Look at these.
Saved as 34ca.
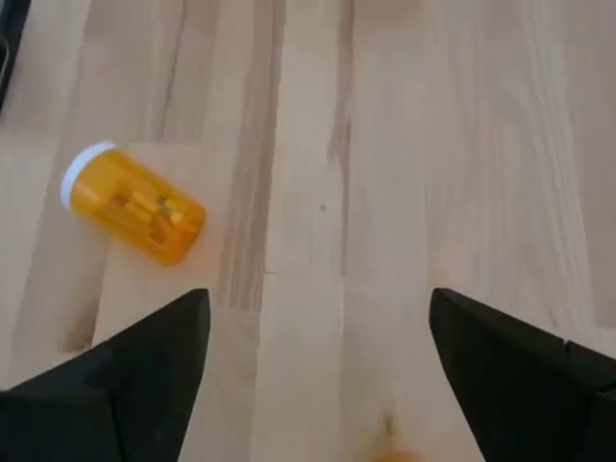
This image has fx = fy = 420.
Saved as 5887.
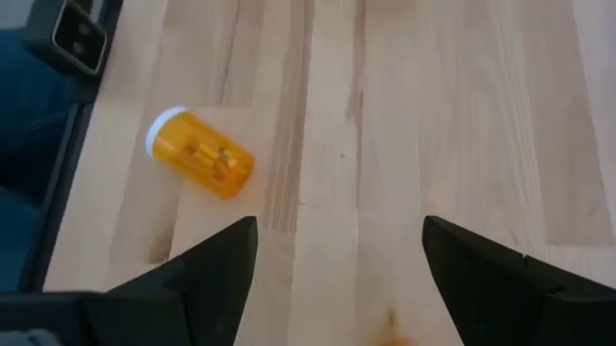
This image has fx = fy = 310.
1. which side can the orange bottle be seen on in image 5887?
left
